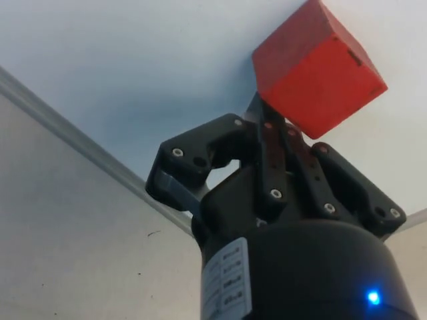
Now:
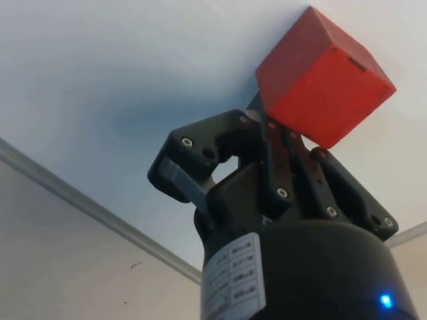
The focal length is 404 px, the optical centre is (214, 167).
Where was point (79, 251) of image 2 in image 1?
[94, 216]
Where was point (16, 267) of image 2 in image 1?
[28, 233]
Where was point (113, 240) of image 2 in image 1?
[130, 205]
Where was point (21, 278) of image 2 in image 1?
[33, 245]
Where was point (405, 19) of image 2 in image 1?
out of view
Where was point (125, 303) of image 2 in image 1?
[139, 274]
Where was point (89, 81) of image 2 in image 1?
[114, 19]
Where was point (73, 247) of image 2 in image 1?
[88, 212]
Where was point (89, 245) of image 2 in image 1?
[105, 210]
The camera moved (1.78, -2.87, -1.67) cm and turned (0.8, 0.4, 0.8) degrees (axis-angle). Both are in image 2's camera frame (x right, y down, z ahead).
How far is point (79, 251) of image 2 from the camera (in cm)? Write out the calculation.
Same point in image 1: (94, 216)
Lens distortion: small
Corrected for the turn = (94, 216) rotated by (-0.8, -0.4, -0.8) degrees = (91, 224)
Shift in y = 224 - 251 = -27 px
Pixels from centre = 224 - 167 = 57 px
Depth = (focal length * move down - pixels from centre * move ahead) / shift = (404 * (-2.87) - 57 * (-1.67)) / (-27) = (-1159.48 - (-95.19)) / (-27) = -1064.29 / (-27) = 39.4 cm
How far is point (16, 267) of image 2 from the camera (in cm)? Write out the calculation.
Same point in image 1: (28, 233)
Lens distortion: small
Corrected for the turn = (28, 233) rotated by (-0.8, -0.4, -0.8) degrees = (25, 242)
Shift in y = 242 - 267 = -25 px
Pixels from centre = 242 - 167 = 75 px
Depth = (focal length * move down - pixels from centre * move ahead) / shift = (404 * (-2.87) - 75 * (-1.67)) / (-25) = (-1159.48 - (-125.25)) / (-25) = -1034.23 / (-25) = 41.4 cm
